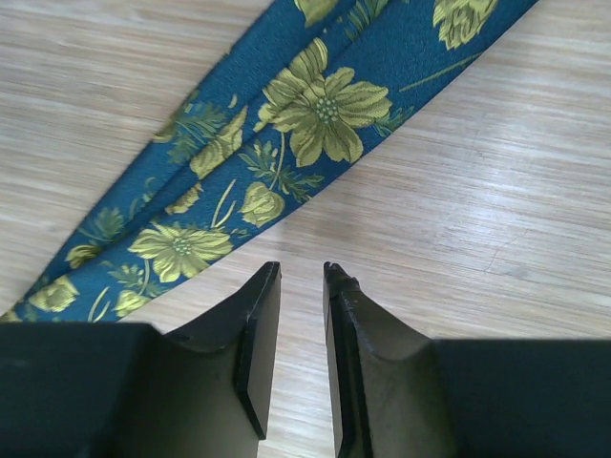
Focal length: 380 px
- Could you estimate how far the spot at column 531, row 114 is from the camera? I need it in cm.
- 13.9 cm.
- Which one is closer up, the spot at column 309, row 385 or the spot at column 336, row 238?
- The spot at column 336, row 238.
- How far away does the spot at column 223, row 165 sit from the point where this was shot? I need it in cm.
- 15.7 cm.
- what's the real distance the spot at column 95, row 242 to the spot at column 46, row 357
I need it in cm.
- 17.5 cm.
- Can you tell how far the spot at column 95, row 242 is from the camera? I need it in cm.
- 18.7 cm.
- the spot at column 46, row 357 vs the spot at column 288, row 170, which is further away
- The spot at column 288, row 170.
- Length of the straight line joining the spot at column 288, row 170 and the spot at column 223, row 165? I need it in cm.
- 2.8 cm.
